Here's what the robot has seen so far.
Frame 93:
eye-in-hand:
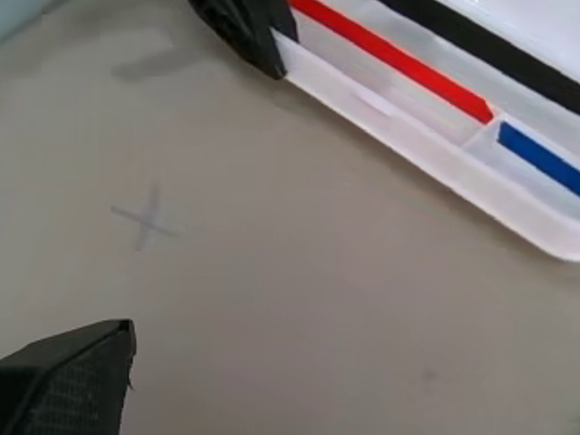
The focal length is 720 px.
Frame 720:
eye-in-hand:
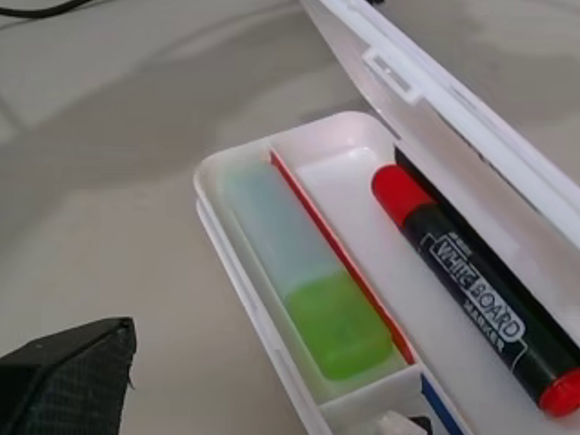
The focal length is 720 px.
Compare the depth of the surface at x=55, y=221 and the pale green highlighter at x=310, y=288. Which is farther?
The surface at x=55, y=221.
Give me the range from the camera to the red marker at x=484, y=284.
23.9 cm.
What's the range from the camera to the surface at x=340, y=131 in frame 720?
32.3 cm.
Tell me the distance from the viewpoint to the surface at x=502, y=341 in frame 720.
22.7 cm.
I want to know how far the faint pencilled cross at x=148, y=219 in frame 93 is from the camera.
24.2 cm.
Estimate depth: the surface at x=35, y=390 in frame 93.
7.3 cm.
